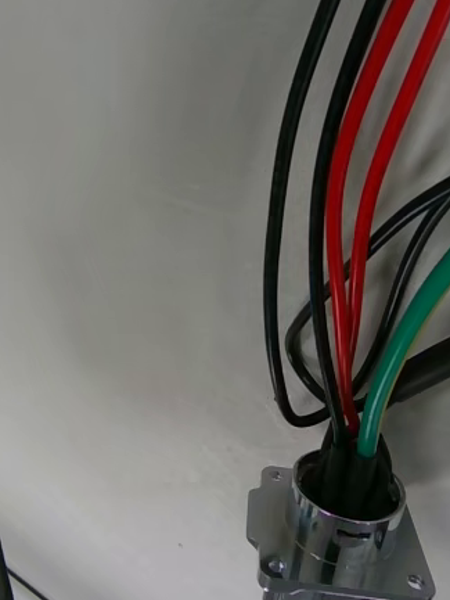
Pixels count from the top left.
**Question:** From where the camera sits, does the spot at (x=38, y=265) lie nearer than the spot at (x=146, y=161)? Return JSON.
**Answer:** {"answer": false}

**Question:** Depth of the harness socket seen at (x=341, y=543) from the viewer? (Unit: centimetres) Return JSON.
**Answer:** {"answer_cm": 9}

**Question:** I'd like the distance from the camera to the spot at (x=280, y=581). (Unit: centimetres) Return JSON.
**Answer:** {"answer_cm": 9}

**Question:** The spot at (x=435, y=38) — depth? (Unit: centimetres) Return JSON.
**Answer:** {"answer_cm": 7}

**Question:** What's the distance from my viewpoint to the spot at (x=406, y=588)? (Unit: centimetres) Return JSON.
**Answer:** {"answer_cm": 9}

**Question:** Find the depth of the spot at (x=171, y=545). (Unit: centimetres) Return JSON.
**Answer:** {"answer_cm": 20}

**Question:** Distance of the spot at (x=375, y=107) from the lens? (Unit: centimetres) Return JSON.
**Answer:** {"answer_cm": 8}

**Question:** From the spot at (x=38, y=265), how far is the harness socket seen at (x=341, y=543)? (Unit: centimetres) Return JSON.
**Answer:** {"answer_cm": 10}

